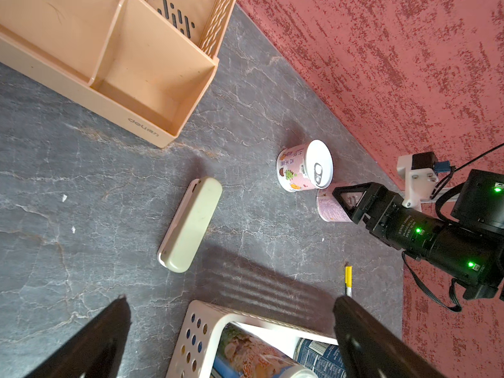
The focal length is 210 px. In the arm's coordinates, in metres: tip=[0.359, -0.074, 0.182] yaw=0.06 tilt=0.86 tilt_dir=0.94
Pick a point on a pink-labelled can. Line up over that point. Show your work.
Pink-labelled can: pixel (304, 162)
Going straight down, the gripper lands at: (137, 258)
Gap right in the image ≈ 0.220 m
Gap up in the image ≈ 0.120 m
Image right, in the arm's axes = (cos(yaw), sin(yaw)) = (cos(0.06), sin(0.06)) = (0.998, 0.060)
Image up, in the arm's axes = (-sin(yaw), cos(yaw)) = (-0.060, 0.998)
Move = gap right × image right + gap up × image up = 0.220 × (0.998, 0.060) + 0.120 × (-0.060, 0.998) = (0.212, 0.133) m
New position = tip + move = (0.359, -0.074) + (0.212, 0.133) = (0.571, 0.059) m
Distance to move = √(0.212² + 0.133²) = 0.250 m
Already lined up (within 0.02 m)? 0.250 ≥ 0.02, so no
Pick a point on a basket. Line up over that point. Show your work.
Basket: pixel (207, 318)
Going straight down, the gripper lands at: (137, 258)
Gap right in the image ≈ 0.055 m
Gap up in the image ≈ -0.052 m
Image right, in the arm's axes = (cos(yaw), sin(yaw)) = (cos(0.06), sin(0.06)) = (0.998, 0.060)
Image up, in the arm's axes = (-sin(yaw), cos(yaw)) = (-0.060, 0.998)
Move = gap right × image right + gap up × image up = 0.055 × (0.998, 0.060) + (-0.052) × (-0.060, 0.998) = (0.058, -0.049) m
New position = tip + move = (0.359, -0.074) + (0.058, -0.049) = (0.417, -0.123) m
Distance to move = √(0.058² + (-0.049)²) = 0.076 m
Already lined up (within 0.02 m)? 0.076 ≥ 0.02, so no
